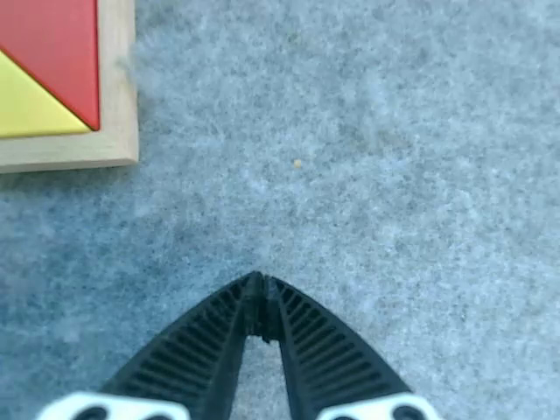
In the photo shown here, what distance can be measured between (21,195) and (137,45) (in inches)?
2.58

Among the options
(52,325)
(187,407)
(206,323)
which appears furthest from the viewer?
(52,325)

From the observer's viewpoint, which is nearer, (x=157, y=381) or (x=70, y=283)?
(x=157, y=381)

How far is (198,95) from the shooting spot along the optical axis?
140 millimetres

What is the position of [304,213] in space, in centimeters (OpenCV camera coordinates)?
(0.5, 0.1, 13.7)

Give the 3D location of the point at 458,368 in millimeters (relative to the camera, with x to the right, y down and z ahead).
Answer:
(57, 54, 134)

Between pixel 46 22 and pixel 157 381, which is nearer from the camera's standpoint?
pixel 157 381

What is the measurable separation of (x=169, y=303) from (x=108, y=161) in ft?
0.165

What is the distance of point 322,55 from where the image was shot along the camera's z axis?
0.471 feet

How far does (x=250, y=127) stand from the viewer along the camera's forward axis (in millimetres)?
139

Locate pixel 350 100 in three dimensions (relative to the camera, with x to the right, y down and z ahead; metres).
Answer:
(0.022, -0.040, 0.142)

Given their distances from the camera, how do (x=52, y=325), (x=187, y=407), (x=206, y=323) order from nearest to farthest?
(x=187, y=407) < (x=206, y=323) < (x=52, y=325)

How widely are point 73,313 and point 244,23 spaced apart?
11.6 cm

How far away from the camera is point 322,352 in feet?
0.301

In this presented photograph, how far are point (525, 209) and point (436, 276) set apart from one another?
4.1cm

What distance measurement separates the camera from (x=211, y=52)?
0.142 meters

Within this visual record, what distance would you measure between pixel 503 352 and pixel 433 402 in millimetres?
30

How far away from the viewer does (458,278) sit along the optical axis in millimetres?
138

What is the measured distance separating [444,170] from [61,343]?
0.464 feet

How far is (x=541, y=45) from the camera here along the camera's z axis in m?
0.148

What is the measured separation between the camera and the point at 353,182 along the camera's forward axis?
139 mm

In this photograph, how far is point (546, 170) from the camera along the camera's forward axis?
14.3 centimetres

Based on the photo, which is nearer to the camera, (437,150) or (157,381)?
(157,381)
